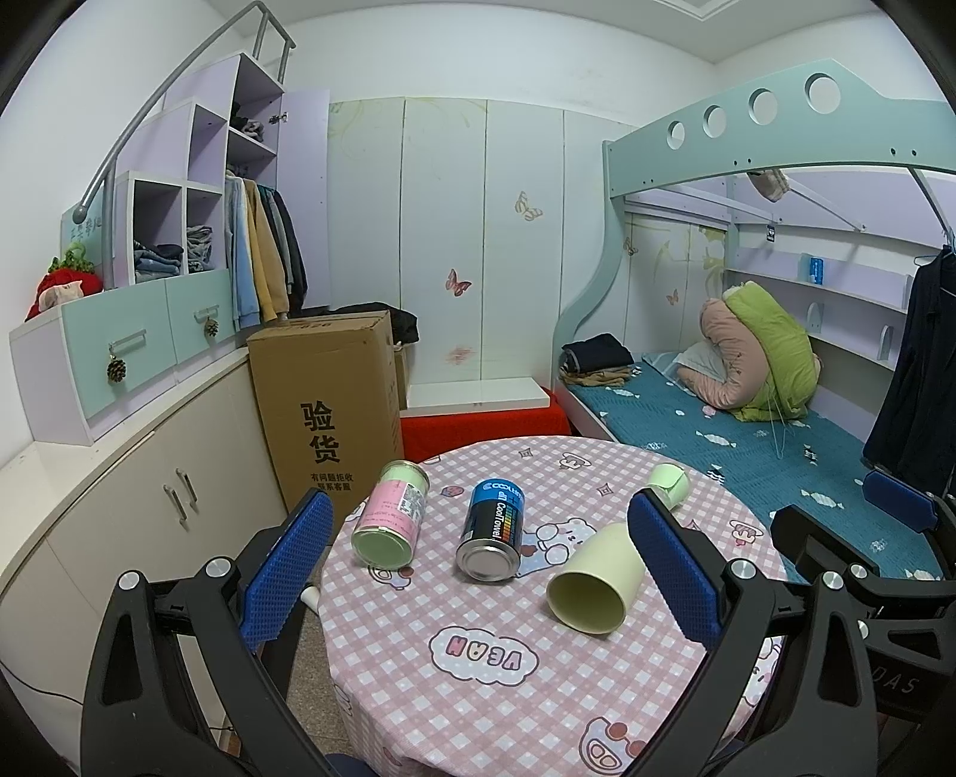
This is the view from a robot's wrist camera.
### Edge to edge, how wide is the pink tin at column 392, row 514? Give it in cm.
6.6

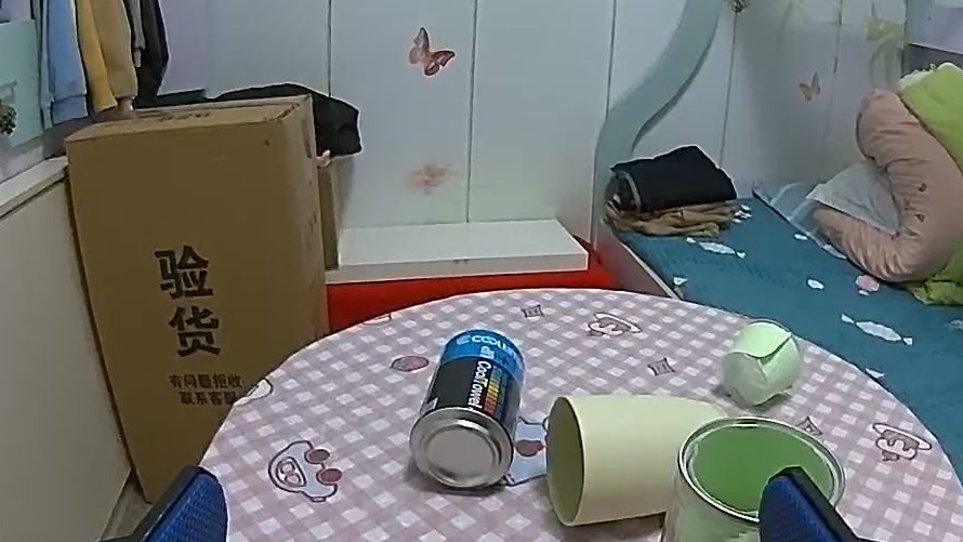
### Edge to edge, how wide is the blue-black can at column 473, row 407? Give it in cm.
6.3

